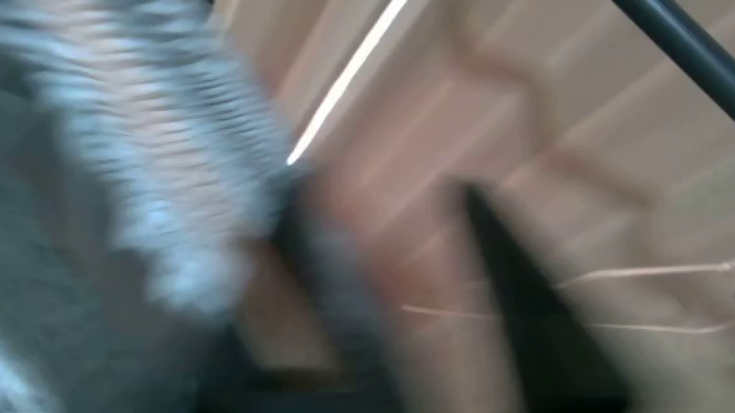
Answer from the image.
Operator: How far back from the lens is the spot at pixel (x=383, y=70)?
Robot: The camera is 0.606 metres from the spot at pixel (x=383, y=70).
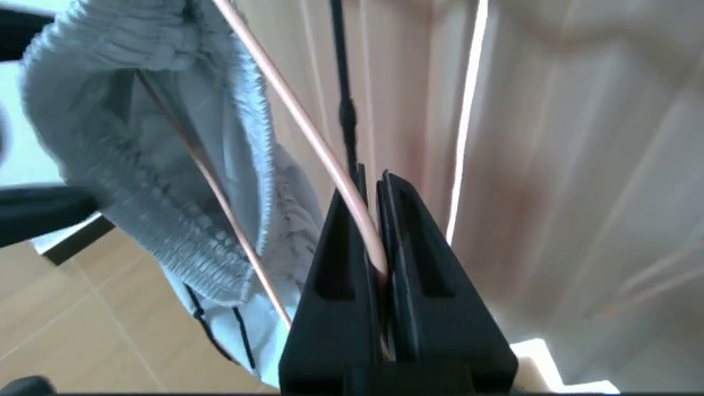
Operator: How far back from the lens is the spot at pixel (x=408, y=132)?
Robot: The camera is 0.828 metres from the spot at pixel (x=408, y=132).
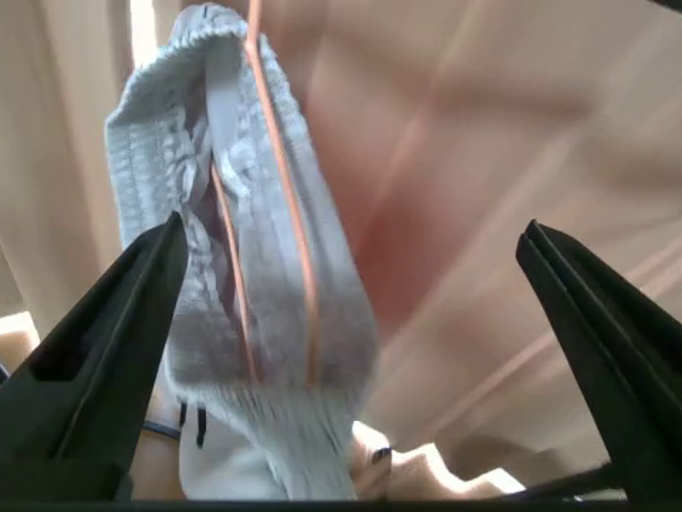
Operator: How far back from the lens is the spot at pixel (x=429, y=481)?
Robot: The camera is 1.115 metres from the spot at pixel (x=429, y=481).
